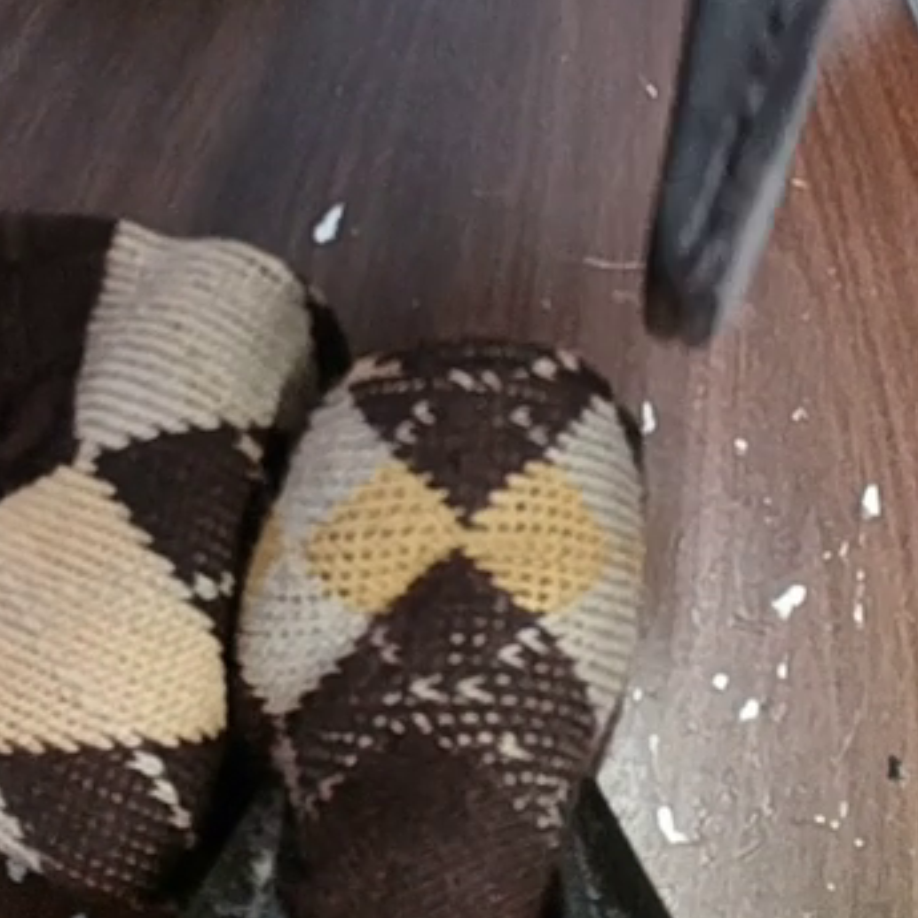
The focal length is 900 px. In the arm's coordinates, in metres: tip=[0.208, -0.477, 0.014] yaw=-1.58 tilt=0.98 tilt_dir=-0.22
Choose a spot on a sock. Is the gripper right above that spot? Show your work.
Sock: at (440, 594)
Where the gripper would land: (423, 819)
Error right in the picture ~ -0.007 m
Error up in the picture ~ 0.021 m
Picture right, in the arm's axes = (cos(yaw), sin(yaw)) = (cos(-1.58), sin(-1.58)) = (-0.009, -1.000)
Picture up, in the arm's axes = (-sin(yaw), cos(yaw)) = (1.000, -0.009)
Move = error right * picture right + error up * picture up = -0.007 * (-0.009, -1.000) + 0.021 * (1.000, -0.009) = (0.021, 0.007) m
Goal = tip + move = (0.208, -0.477) + (0.021, 0.007) = (0.229, -0.470) m
Distance to move = sqrt(0.021**2 + 0.007**2) = 0.022 m
Lined up (within 0.02 m)? 0.022 >= 0.02, so no
